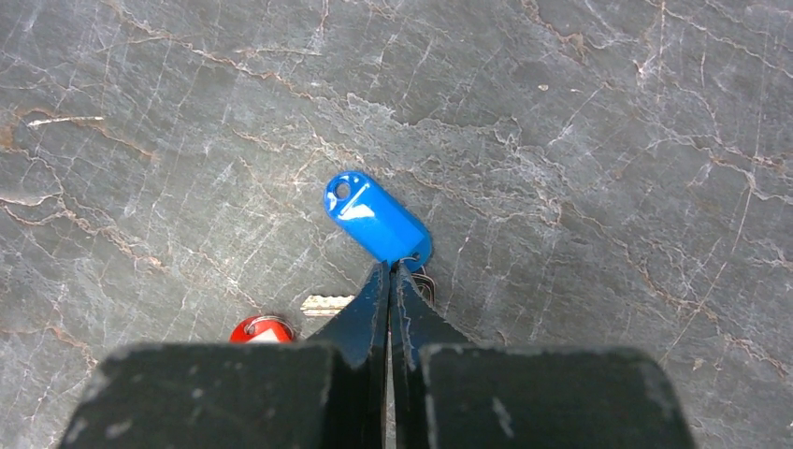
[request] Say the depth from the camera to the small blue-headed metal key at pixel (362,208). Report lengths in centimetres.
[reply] 15.0 cm.
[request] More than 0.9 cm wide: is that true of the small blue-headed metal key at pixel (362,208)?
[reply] Yep
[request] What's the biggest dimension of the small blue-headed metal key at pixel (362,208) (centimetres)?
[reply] Around 4.9 cm, longest side.
